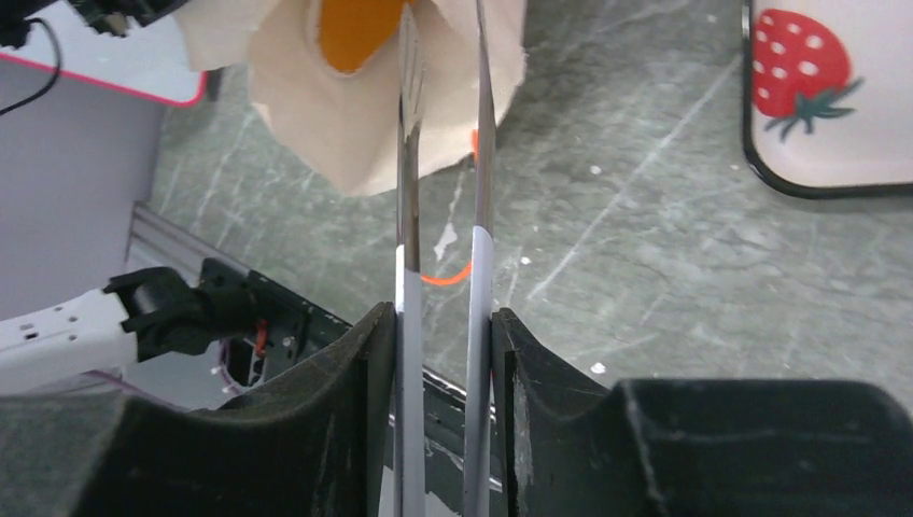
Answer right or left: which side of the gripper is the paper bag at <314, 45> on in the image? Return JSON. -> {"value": "left"}
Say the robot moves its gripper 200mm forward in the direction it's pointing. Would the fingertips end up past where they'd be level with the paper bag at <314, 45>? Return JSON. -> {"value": false}
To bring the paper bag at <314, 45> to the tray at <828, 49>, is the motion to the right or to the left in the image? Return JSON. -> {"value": "right"}
